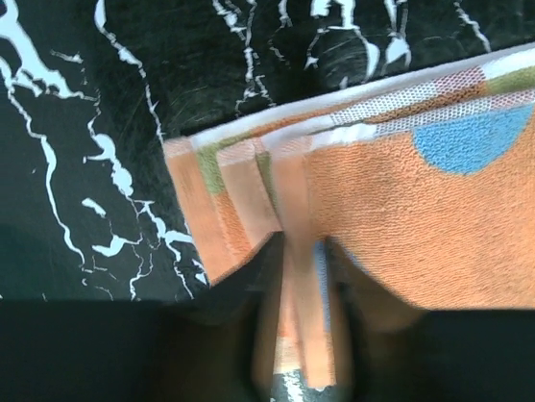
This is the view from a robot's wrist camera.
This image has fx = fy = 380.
Q1. Advance the TCP 0.82 centimeters along its approach direction: would it remain short of the towel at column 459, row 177?
A1. yes

Q2. I'm aiming for the towel: left or right from here?
A2. right

